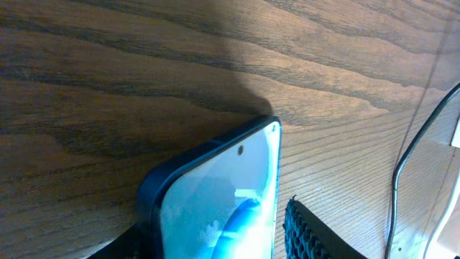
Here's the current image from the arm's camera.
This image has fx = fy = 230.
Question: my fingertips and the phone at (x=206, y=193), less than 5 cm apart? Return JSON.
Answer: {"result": true}

